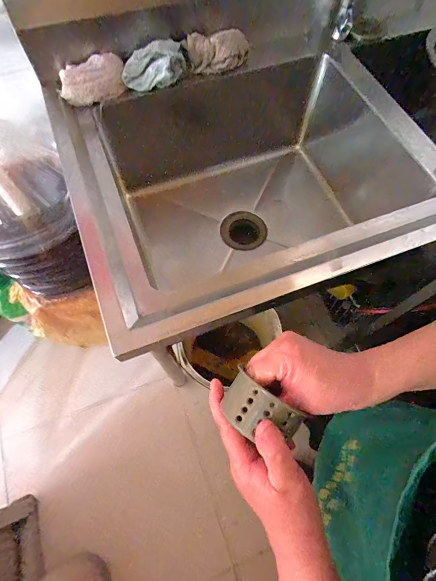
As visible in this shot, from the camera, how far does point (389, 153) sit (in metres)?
0.604

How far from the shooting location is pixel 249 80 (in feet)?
2.341

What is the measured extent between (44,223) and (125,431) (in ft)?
2.777

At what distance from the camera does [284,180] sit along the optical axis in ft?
2.744

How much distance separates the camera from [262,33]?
64.2 centimetres

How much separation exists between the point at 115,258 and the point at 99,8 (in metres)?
0.464

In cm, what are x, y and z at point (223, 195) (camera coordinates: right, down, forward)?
(1.5, -25.2, 85.2)

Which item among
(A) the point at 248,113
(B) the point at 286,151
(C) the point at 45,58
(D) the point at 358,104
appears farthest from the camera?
(B) the point at 286,151

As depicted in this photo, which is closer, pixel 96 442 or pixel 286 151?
pixel 286 151

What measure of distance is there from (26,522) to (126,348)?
877 millimetres

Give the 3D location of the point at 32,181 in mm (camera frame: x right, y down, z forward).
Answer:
(-336, -198, 580)

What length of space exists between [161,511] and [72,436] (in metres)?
0.395

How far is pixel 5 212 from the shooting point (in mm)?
576

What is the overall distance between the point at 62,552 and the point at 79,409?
1.334ft

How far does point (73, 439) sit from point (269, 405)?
43.29 inches

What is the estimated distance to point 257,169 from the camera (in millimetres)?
835

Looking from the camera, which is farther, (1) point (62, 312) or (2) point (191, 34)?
(1) point (62, 312)

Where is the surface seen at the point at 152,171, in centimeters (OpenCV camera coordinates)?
(-16.4, -29.7, 79.5)

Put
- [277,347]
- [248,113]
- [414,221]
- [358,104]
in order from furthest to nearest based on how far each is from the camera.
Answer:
[248,113], [358,104], [414,221], [277,347]

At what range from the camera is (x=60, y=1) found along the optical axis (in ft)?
1.774

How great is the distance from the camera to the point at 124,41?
615 mm

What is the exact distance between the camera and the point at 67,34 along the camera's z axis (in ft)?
1.849

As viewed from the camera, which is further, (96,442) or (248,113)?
(96,442)
